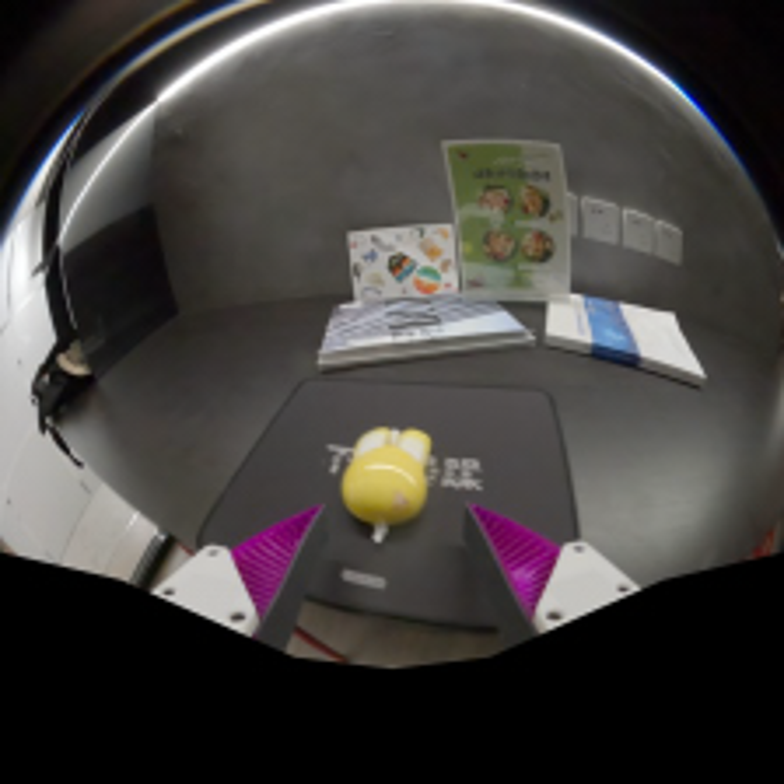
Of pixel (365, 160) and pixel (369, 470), pixel (369, 470) is lower.
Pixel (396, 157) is 30.3 centimeters above the tabletop.
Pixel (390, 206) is 19.3 centimeters above the tabletop.
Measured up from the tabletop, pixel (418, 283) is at 3.4 centimeters.
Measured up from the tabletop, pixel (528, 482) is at 0.0 centimeters.
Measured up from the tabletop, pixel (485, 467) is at 0.0 centimeters.
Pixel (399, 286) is 3.0 centimeters above the tabletop.
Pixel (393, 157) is 30.3 centimeters above the tabletop.
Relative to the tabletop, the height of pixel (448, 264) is 6.7 centimeters.
